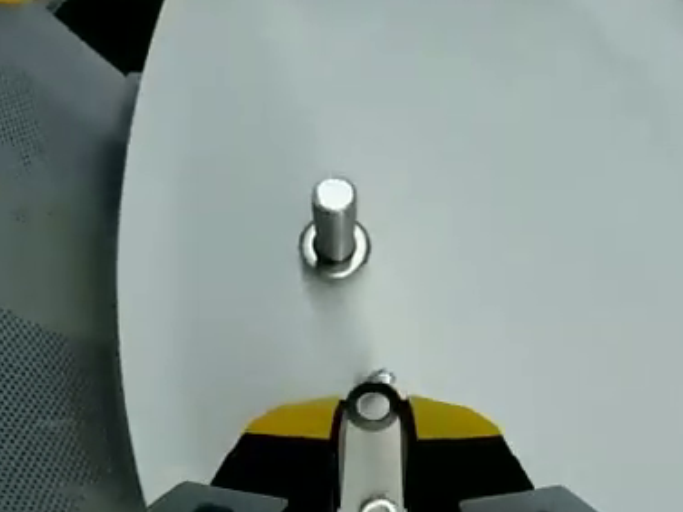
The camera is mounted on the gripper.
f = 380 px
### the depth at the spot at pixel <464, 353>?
7.8 inches from the camera.

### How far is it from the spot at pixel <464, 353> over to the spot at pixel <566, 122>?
That's roughly 8.4 inches.

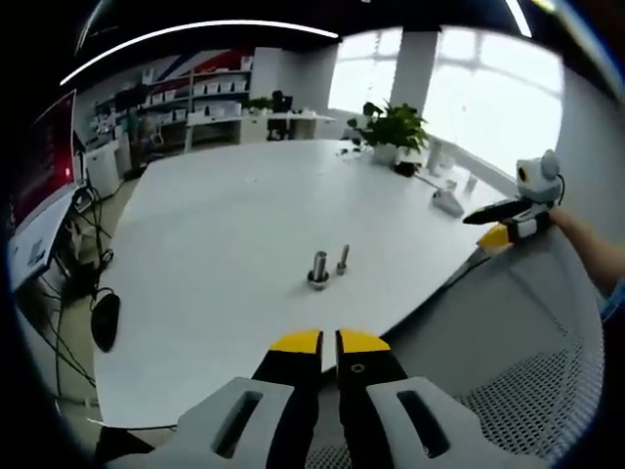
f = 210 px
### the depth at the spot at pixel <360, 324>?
11.6 inches from the camera.

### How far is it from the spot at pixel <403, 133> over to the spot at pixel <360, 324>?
That's roughly 36.8 inches.

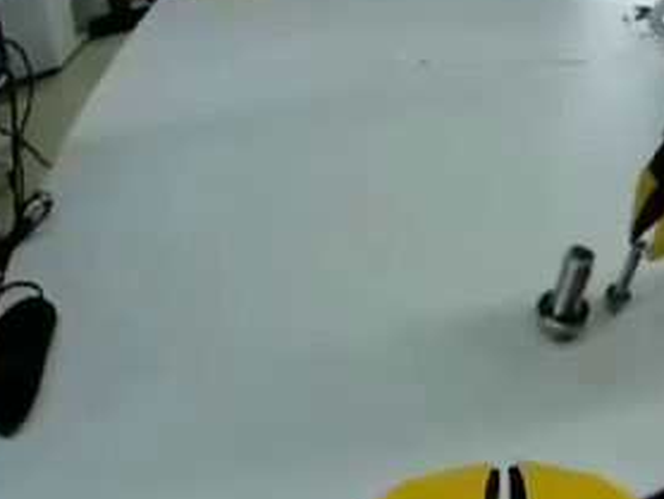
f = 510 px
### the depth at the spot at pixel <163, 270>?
15.6 inches from the camera.

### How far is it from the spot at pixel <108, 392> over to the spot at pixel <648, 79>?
That's roughly 30.6 inches.

